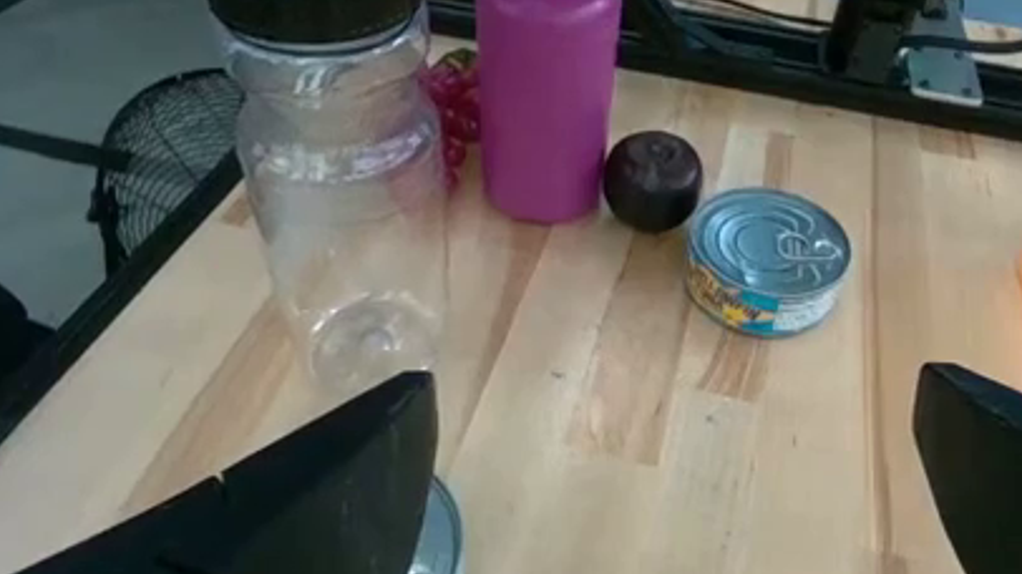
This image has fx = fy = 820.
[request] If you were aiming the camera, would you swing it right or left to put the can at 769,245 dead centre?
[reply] Right.
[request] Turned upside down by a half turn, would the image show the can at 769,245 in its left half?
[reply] Yes.
